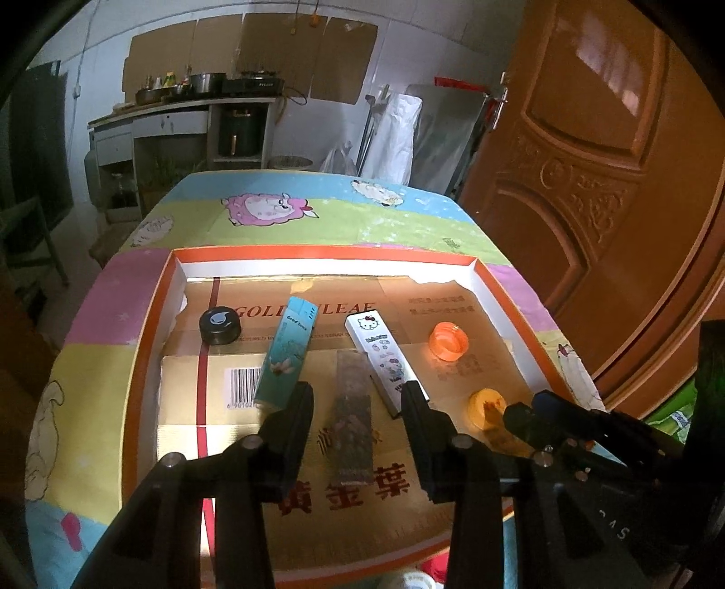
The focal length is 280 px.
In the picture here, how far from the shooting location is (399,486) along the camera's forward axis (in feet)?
0.450

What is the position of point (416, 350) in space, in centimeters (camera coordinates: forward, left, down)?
(20.9, -4.3, 2.5)

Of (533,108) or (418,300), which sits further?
(533,108)

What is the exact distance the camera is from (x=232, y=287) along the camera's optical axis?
21.5cm

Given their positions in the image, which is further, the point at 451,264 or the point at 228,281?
the point at 451,264

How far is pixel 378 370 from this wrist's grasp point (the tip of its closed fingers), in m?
0.044

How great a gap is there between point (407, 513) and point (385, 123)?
141.5 cm

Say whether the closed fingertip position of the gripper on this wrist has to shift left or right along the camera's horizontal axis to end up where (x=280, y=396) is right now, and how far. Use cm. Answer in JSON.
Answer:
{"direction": "left", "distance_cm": 4.3}

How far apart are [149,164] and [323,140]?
118.3cm

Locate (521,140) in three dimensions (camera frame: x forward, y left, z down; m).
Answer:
(0.621, -0.498, -0.542)

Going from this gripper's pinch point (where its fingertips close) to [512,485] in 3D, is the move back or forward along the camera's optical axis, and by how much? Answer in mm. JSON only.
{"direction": "back", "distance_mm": 69}

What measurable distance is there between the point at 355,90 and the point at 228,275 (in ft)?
6.380

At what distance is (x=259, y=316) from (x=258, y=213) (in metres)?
0.184

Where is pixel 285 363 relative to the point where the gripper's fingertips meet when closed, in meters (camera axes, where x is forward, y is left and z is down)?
(0.029, 0.043, -0.007)

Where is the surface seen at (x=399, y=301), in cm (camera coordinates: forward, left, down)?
(24.6, -3.6, -1.3)

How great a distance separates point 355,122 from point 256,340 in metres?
1.974

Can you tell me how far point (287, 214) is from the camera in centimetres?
32.9

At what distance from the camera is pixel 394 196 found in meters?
0.455

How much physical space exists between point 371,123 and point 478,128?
90.2 centimetres

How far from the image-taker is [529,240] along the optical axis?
64.0 cm

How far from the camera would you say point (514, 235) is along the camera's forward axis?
0.703 meters

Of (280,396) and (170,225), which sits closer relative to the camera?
(280,396)

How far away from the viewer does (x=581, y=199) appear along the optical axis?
449 millimetres

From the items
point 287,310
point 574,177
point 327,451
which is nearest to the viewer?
point 327,451

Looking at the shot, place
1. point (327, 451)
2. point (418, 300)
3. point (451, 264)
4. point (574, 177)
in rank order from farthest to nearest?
1. point (574, 177)
2. point (451, 264)
3. point (418, 300)
4. point (327, 451)

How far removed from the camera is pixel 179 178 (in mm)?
1289

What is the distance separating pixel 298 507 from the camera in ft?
0.389
